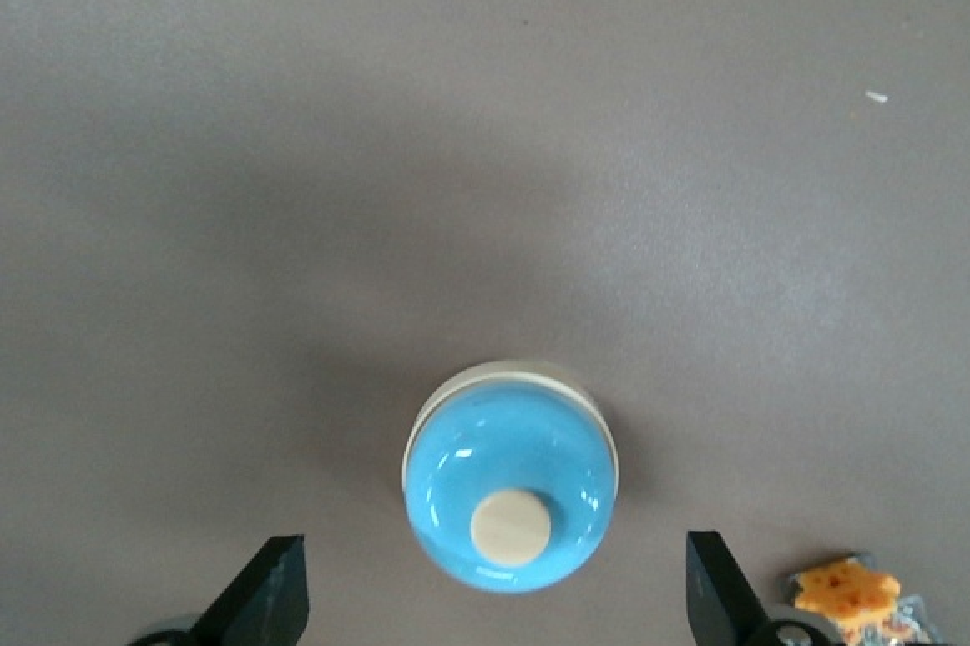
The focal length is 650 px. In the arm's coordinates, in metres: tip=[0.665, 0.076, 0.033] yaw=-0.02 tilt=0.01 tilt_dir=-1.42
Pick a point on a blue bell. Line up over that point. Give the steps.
Blue bell: pixel (511, 476)
Spot straight below the gripper: (495, 544)
Gap right in the picture ≈ 0.004 m
Gap up in the picture ≈ 0.018 m
Picture right, in the arm's axes = (cos(yaw), sin(yaw)) = (cos(-0.02), sin(-0.02)) = (1.000, -0.020)
Picture up, in the arm's axes = (-sin(yaw), cos(yaw)) = (0.020, 1.000)
Move = gap right × picture right + gap up × picture up = 0.004 × (1.000, -0.020) + 0.018 × (0.020, 1.000) = (0.004, 0.018) m
New position = tip + move = (0.665, 0.076) + (0.004, 0.018) = (0.669, 0.094) m
Distance to move = √(0.004² + 0.018²) = 0.018 m
Lined up before moving (within 0.02 m)? 0.018 < 0.02, so yes
